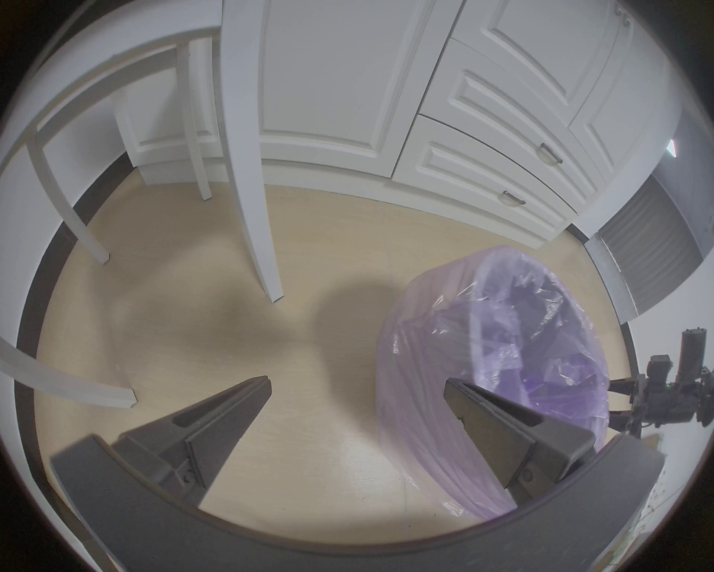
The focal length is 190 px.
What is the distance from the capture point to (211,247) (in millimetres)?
346

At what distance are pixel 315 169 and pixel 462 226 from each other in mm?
492

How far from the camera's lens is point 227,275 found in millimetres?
327

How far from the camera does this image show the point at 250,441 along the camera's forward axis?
20.8cm

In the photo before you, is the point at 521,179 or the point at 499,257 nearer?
the point at 499,257

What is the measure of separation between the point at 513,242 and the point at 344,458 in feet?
2.955

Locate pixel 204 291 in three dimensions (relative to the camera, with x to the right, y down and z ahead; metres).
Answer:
(-0.283, 0.009, 0.300)

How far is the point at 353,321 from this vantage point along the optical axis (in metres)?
0.341

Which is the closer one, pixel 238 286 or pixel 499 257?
pixel 499 257

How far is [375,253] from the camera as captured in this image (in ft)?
1.424

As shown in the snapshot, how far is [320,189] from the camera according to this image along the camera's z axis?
503 millimetres

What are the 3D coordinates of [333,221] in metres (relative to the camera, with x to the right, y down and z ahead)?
(-0.059, -0.160, 0.457)

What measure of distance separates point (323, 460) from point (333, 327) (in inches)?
8.36

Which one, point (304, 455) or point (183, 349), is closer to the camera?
point (304, 455)

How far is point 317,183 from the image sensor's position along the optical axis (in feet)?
1.594

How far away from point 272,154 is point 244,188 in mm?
362

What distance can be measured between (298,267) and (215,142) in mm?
391

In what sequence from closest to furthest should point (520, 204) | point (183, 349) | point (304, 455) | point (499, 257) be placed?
point (499, 257) → point (304, 455) → point (183, 349) → point (520, 204)

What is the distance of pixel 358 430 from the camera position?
0.826ft

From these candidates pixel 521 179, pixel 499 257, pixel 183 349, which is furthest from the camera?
pixel 521 179

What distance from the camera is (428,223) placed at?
54.5cm

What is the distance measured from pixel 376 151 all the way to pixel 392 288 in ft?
1.065

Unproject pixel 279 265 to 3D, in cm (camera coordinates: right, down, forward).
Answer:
(-15.3, -4.2, 36.4)
